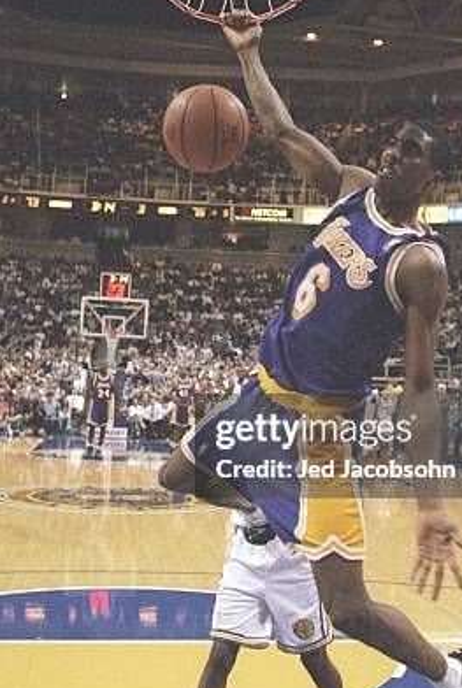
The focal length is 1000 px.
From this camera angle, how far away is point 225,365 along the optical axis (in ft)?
22.7

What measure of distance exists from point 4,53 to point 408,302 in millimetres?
3195

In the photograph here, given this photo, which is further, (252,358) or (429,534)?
(252,358)

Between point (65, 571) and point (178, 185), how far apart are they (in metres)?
2.19

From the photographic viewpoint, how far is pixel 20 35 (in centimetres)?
478

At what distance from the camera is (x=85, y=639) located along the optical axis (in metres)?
4.32

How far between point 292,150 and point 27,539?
417 centimetres

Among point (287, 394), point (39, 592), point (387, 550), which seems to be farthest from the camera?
point (387, 550)

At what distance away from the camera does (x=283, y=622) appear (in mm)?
2933

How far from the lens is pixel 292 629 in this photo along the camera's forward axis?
2.93 metres

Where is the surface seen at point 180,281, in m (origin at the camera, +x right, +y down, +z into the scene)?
(-0.32, -0.40, 6.40)

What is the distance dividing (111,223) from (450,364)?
7.96 feet

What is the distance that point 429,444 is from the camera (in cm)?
253

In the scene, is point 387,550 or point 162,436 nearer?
point 387,550

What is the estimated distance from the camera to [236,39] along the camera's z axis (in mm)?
3054

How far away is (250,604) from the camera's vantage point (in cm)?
292

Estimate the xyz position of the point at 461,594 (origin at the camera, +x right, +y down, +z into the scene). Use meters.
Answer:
(1.20, 1.30, 5.29)

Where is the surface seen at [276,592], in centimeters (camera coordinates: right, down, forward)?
(13, 71, 293)

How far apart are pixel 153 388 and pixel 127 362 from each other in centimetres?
47

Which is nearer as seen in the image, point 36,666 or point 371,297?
point 371,297

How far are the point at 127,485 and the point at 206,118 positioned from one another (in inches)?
249

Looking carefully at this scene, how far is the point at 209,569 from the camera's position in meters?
5.80

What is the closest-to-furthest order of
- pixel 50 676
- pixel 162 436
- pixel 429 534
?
pixel 429 534
pixel 50 676
pixel 162 436
